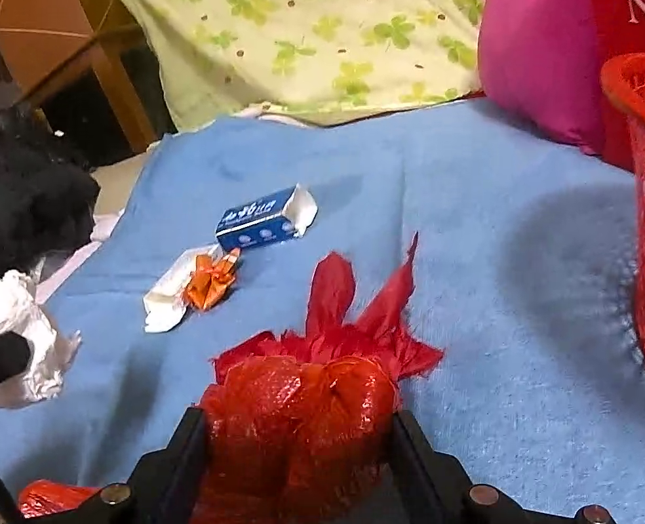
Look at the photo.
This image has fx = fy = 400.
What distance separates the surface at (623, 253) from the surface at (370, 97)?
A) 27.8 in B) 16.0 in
A) 27.8 in
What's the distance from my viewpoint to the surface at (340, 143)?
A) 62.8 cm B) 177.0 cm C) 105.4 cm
A) 62.8 cm
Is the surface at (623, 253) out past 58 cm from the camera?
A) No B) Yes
A) No
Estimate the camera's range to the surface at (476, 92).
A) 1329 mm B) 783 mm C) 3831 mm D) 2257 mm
B) 783 mm
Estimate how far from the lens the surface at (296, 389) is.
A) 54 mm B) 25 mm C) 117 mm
C) 117 mm
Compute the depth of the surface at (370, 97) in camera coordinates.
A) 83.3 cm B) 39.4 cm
A) 83.3 cm
